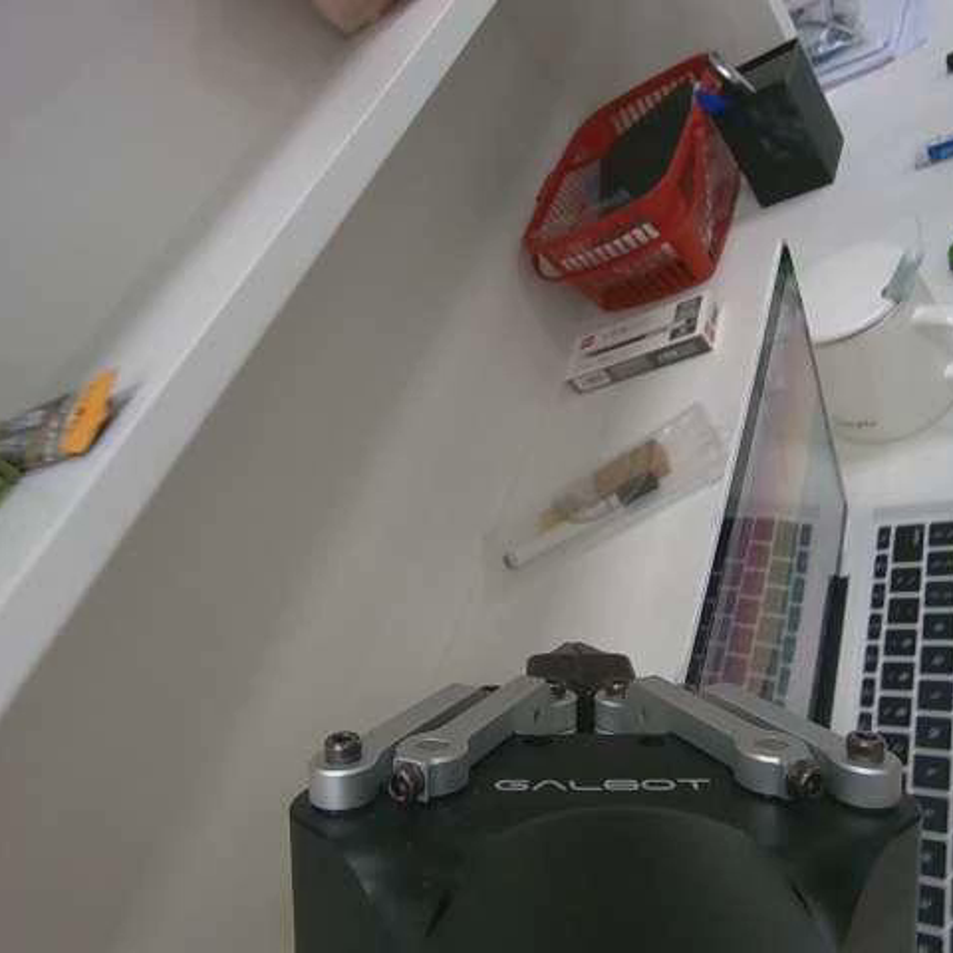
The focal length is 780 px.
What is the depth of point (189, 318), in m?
0.295
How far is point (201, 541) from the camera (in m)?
0.501
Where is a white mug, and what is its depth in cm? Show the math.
Pixel: (898, 356)
Edges: (847, 250), (932, 421)
Size in the image = √((932 - 847)² + (421 - 250)²) = 191 px
True size ≈ 11.7 cm
Depth = focal length × true size / size in the image = 780 × 11.7 / 191 = 47.8 cm
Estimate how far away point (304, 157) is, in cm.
36.9
